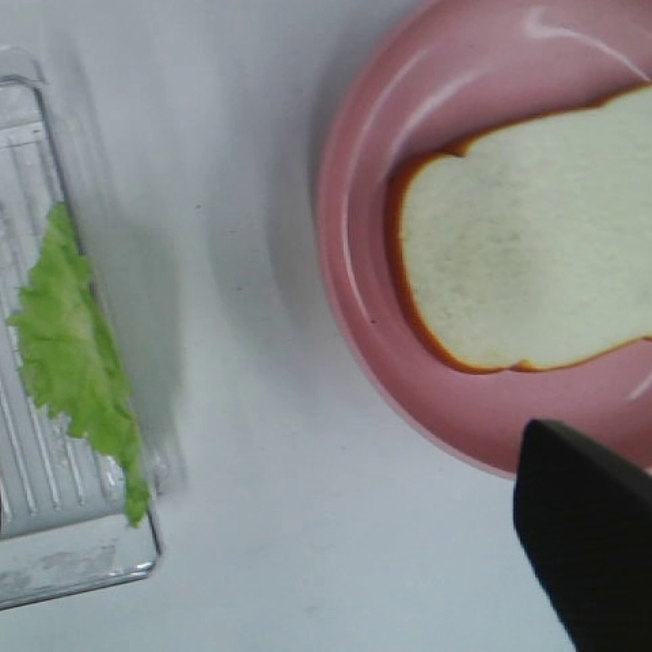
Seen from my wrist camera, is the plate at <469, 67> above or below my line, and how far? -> Should be 62mm up.
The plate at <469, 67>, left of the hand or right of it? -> Confirmed: right.
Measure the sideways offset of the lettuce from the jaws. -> 74mm left or so.
